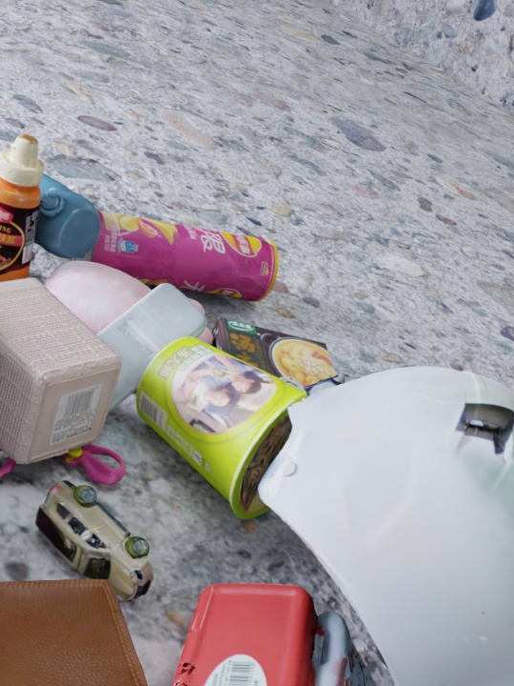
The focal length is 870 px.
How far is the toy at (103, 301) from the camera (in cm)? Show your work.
Opposite edges: (66, 262), (122, 314)
Actual span across the line of sight: about 7.0 cm
Apparent span = sqrt((122 - 66)^2 + (314 - 262)^2) = 76 px
Depth = focal length * actual span / apparent span = 870 * 7.0 / 76 = 80.1 cm
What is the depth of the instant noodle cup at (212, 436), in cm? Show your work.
Opposite edges: (137, 387), (278, 454)
Actual span across the line of sight: about 12.2 cm
Apparent span = sqrt((278 - 137)^2 + (454 - 387)^2) = 156 px
Depth = focal length * actual span / apparent span = 870 * 12.2 / 156 = 68.0 cm
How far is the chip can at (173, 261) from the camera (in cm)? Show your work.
Opposite edges: (96, 242), (277, 272)
Actual span across the line of sight: about 19.2 cm
Apparent span = sqrt((277 - 96)^2 + (272 - 242)^2) = 183 px
Depth = focal length * actual span / apparent span = 870 * 19.2 / 183 = 91.3 cm
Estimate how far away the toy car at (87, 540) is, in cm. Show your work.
Opposite edges: (47, 492), (148, 591)
Actual span across the line of sight: about 9.1 cm
Apparent span = sqrt((148 - 47)^2 + (591 - 492)^2) = 141 px
Depth = focal length * actual span / apparent span = 870 * 9.1 / 141 = 56.1 cm
